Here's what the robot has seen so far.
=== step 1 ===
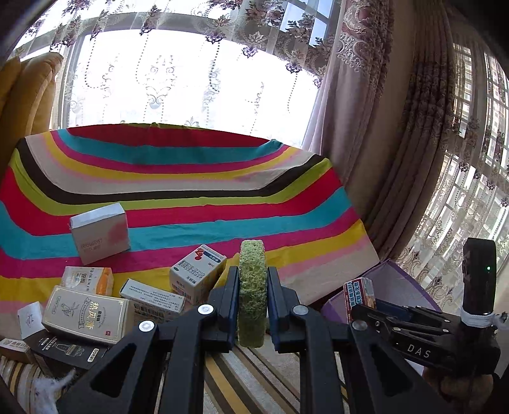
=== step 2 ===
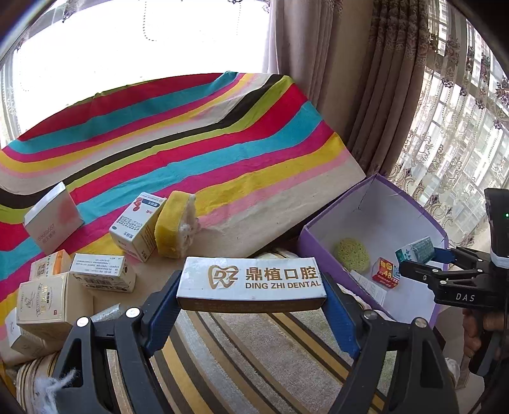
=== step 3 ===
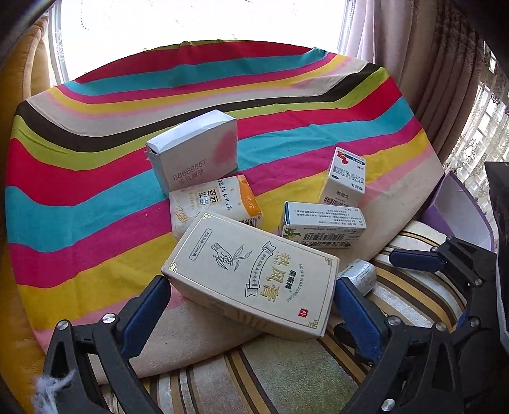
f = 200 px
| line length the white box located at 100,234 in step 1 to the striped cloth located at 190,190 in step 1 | 29.7 cm. |
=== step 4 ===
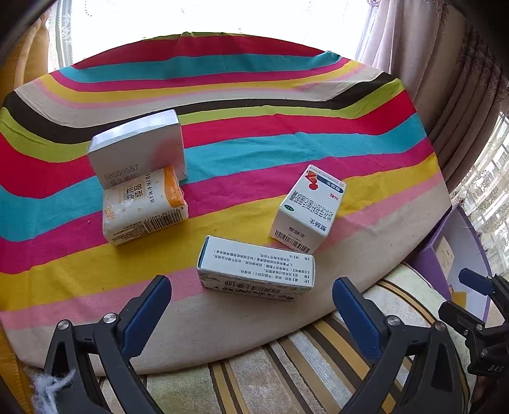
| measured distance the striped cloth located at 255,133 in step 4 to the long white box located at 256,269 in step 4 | 20.7 cm. |
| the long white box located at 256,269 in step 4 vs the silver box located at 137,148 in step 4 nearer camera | The long white box. |
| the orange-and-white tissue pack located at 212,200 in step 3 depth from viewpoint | 16.1 cm. |
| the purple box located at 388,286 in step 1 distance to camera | 41.6 cm. |
